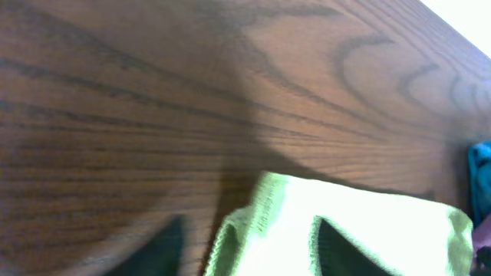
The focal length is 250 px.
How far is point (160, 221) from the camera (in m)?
0.11
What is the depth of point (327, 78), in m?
0.18
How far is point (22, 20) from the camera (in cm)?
8.5
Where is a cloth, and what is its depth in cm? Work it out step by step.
Location: (479, 150)
Opposite edges: (479, 143), (479, 225)
Apparent size = 225 - 143 = 82 px
Real size: about 11.2 cm
Distance = focal length * real size / apparent size = 250 * 11.2 / 82 = 34.1 cm
